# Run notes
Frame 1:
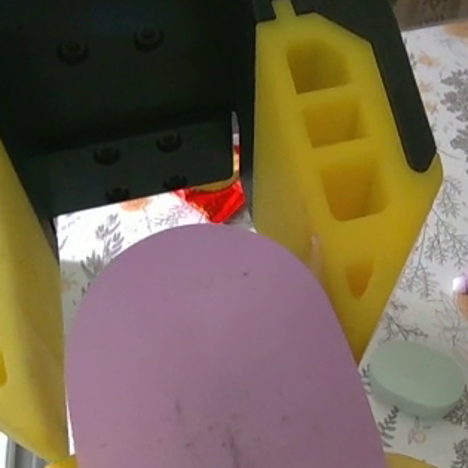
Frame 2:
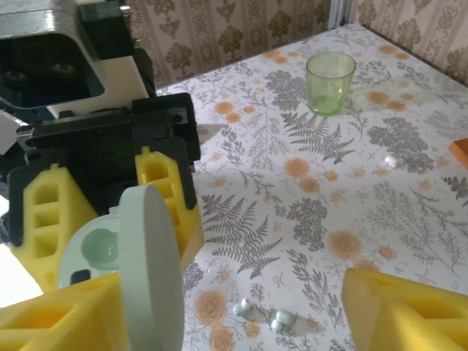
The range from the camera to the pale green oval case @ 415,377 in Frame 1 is thirty-seven centimetres.
